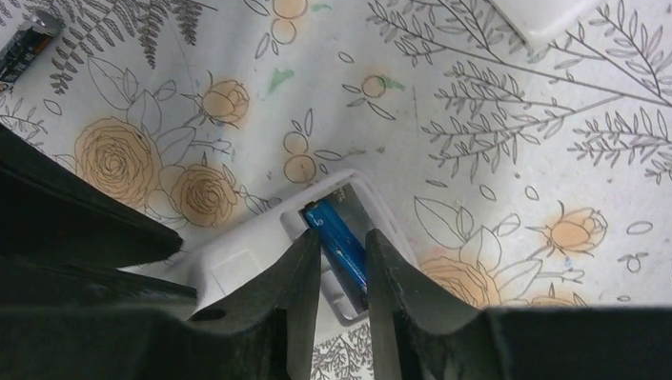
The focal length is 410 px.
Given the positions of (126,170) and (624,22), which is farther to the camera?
(126,170)

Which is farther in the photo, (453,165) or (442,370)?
(453,165)

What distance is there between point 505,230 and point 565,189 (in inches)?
1.00

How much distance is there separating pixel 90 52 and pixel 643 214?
0.721 feet

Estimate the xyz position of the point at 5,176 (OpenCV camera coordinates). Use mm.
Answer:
(-82, -3, 104)

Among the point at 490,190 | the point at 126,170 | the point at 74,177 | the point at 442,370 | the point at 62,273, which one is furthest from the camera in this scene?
the point at 126,170

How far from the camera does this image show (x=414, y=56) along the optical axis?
146mm

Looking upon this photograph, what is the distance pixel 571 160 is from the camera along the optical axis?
0.14m

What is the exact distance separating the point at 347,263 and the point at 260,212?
4.2 centimetres

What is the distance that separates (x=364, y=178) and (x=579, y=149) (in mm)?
77

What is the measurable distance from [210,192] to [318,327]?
0.07m

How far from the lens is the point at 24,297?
3.35 inches

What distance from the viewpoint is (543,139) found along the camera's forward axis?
0.14 m

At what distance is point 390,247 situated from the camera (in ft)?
0.41

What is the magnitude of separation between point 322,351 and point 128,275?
0.09 meters

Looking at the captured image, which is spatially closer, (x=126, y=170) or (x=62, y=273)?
(x=62, y=273)

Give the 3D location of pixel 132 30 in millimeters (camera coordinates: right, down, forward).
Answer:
(-79, -62, 162)

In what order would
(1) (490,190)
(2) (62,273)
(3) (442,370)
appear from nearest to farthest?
(3) (442,370)
(2) (62,273)
(1) (490,190)

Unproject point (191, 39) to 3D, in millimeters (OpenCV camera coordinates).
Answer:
(-56, -58, 159)

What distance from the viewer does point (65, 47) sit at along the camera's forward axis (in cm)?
16.8

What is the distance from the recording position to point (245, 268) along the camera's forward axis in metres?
0.16

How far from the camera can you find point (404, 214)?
0.16 meters

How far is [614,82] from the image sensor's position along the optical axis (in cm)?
13.6
